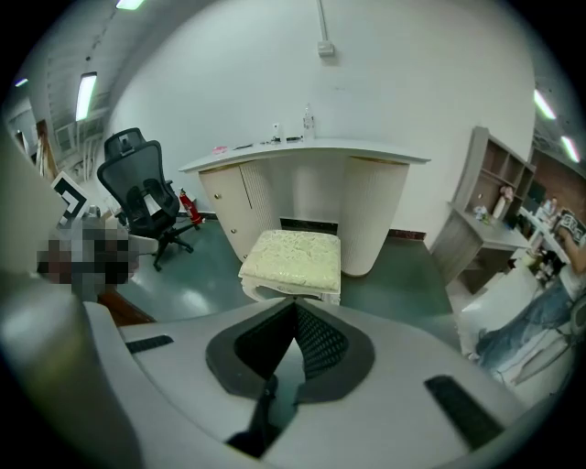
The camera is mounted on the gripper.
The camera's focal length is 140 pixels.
(1) From this vantage point, how far off is the stool located at column 293, row 256 in centimeters? Answer in a sentence.
Solution: I'd say 48.4 centimetres.
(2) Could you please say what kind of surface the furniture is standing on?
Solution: A shiny green floor
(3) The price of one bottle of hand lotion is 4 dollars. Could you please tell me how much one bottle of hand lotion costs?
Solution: One bottle of hand lotion costs 4 dollars.
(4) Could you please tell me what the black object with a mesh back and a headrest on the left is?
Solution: An office chair
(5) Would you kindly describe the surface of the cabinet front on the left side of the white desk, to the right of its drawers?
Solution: It has narrow vertical ridges.
(6) Work out how far the point at column 409, row 308 is from the camera's viewpoint. Report lengths in centimeters. Answer in a sentence.
Solution: The point at column 409, row 308 sits about 64.9 centimetres away.
